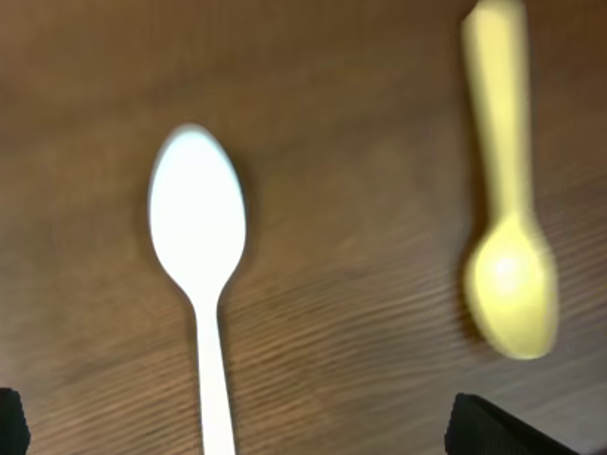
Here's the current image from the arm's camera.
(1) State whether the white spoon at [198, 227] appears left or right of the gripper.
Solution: I'm going with left.
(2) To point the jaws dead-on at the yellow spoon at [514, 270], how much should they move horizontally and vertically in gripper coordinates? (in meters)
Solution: Move 0.112 m to the right and 0.021 m down.
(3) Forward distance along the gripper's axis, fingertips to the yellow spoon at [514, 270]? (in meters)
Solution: 0.100 m ahead.
